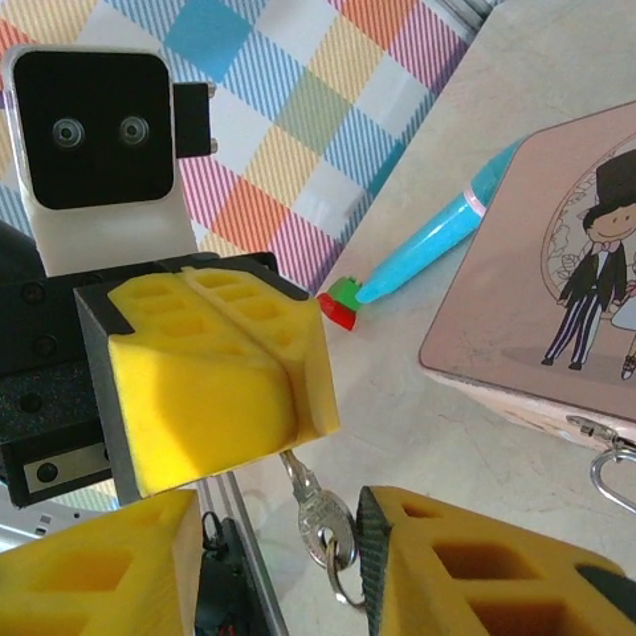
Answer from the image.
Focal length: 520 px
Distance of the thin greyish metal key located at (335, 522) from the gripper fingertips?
1.0 cm
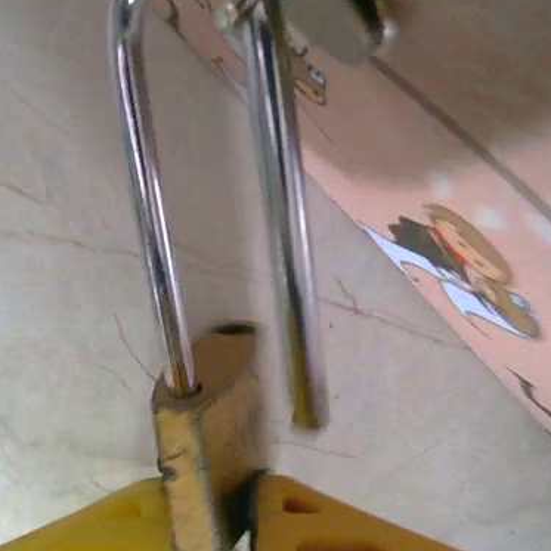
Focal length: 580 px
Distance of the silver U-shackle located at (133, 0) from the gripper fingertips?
7.5 cm
